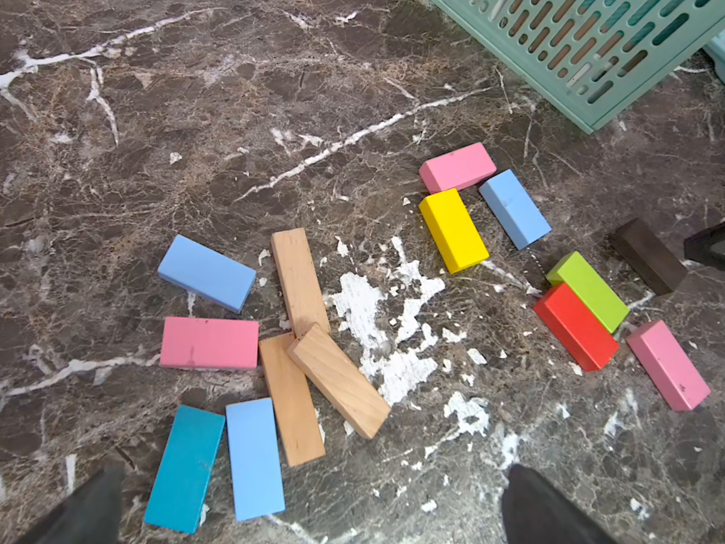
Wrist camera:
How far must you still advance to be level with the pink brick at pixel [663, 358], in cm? Approx. 18.6 cm.
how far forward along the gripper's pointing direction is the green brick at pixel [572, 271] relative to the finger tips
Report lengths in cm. About 22.4 cm.
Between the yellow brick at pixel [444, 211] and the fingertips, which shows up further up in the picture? In the picture, the yellow brick at pixel [444, 211] appears further up.
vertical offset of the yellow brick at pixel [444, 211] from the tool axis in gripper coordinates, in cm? In gripper coordinates, the vertical correction needed to align with the yellow brick at pixel [444, 211] is 2.4 cm down.
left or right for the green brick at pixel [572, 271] My answer: right.
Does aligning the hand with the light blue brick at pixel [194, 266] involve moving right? No
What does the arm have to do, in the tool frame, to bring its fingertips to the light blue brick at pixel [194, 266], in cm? Go 8.2 cm to the left, 3.9 cm down and 18.1 cm forward.
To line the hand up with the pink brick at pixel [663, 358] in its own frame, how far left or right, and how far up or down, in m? The in-plane displacement from the gripper axis to the pink brick at pixel [663, 358] amounts to 0.276 m to the right and 0.118 m down.
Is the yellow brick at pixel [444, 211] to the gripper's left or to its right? Right, no doubt.
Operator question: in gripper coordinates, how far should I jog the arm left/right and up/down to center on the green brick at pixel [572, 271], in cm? The alignment correction needed for the green brick at pixel [572, 271] in the gripper's own frame is 21.0 cm to the right and 6.6 cm down.
